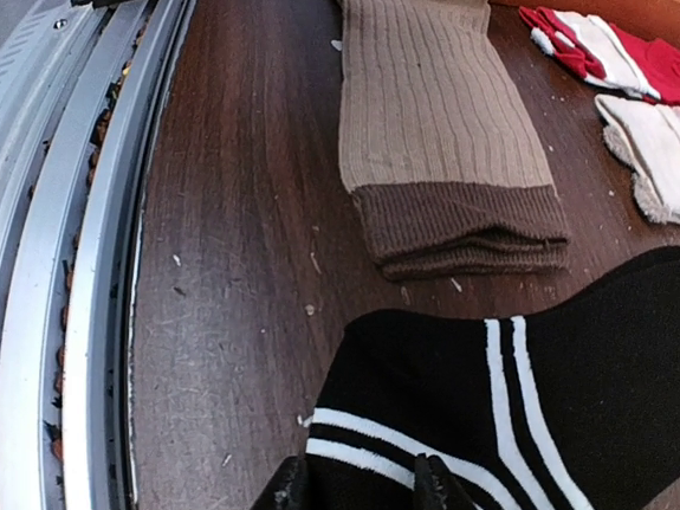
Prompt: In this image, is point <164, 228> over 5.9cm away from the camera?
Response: Yes

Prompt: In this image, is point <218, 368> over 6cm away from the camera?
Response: Yes

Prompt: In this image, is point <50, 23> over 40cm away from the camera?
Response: No

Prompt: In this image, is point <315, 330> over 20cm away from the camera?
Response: No

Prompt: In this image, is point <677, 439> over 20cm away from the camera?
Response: No

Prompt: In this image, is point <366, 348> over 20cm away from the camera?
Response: No

